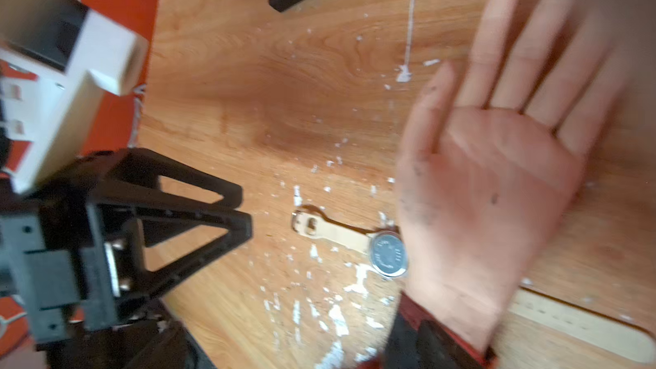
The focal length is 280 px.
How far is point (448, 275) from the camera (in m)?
0.15
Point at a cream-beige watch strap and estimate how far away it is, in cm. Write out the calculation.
Pixel: (603, 332)
Opposite edges: (581, 339), (592, 312)
Size in the image = sqrt((592 - 581)**2 + (339 - 312)**2) = 29 px
True size ~ 1.5 cm
Distance = focal length * true size / size in the image = 280 * 1.5 / 29 = 14.5 cm
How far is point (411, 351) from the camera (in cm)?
15.5
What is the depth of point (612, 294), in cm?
13.7
